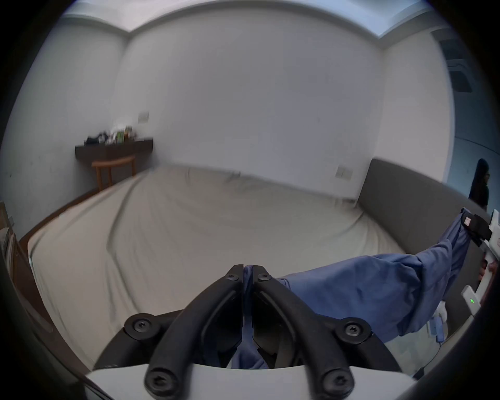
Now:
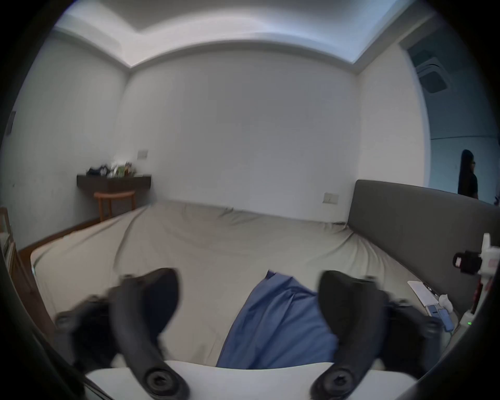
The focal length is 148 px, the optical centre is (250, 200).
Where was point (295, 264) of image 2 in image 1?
[307, 243]
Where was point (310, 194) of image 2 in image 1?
[323, 166]
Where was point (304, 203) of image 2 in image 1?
[316, 174]
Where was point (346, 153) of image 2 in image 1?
[365, 128]
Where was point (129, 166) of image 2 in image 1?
[129, 130]
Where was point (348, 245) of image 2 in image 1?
[358, 227]
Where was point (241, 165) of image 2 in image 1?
[251, 127]
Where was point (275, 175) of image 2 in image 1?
[288, 141]
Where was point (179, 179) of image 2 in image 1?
[183, 141]
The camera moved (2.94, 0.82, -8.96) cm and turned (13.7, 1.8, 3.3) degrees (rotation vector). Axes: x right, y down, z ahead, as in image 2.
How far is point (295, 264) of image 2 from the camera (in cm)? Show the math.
Match in image 1: (307, 243)
Lens distortion: too large to triangulate
Depth by eye ≈ 64.4 cm
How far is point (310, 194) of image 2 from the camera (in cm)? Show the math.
Match in image 1: (323, 166)
Lens distortion: too large to triangulate
Depth by eye ≈ 140.1 cm
